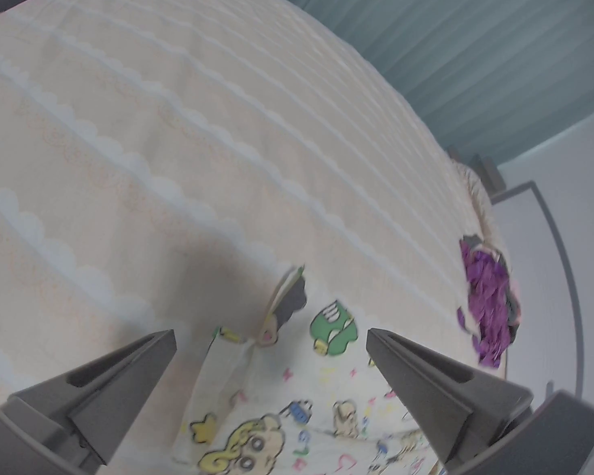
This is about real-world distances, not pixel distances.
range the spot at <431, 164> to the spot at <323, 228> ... 26 in.
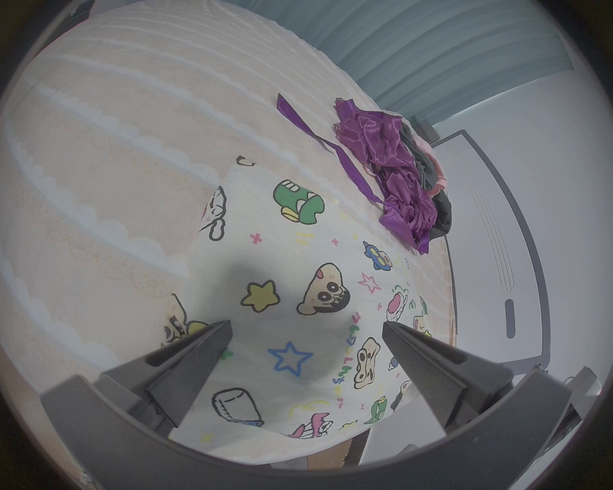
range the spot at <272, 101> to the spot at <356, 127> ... 6 in.
